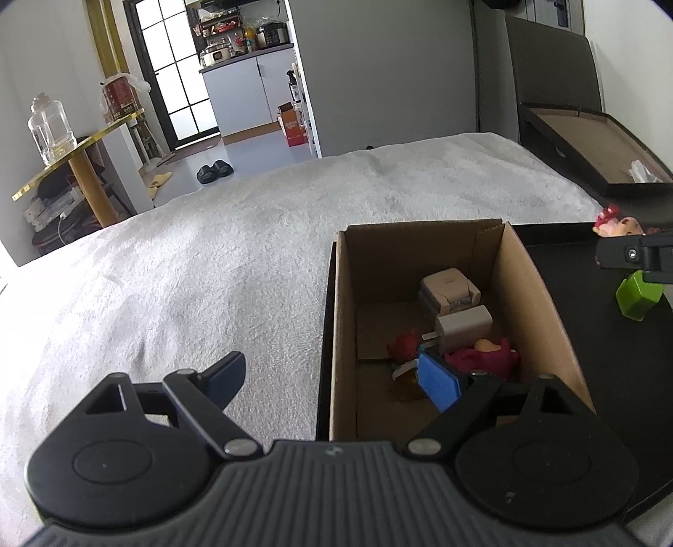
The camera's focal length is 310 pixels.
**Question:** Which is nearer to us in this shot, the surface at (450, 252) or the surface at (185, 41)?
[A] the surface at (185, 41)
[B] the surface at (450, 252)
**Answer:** [B]

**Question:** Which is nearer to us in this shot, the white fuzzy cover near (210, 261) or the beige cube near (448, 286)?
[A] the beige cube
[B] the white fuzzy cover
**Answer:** [A]

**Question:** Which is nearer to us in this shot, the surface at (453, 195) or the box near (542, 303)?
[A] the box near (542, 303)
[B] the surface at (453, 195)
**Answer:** [A]

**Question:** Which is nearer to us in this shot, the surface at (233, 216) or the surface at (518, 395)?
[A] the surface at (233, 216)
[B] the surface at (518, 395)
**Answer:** [B]

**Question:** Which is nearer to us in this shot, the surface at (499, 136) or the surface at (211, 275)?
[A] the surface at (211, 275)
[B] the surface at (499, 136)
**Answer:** [A]

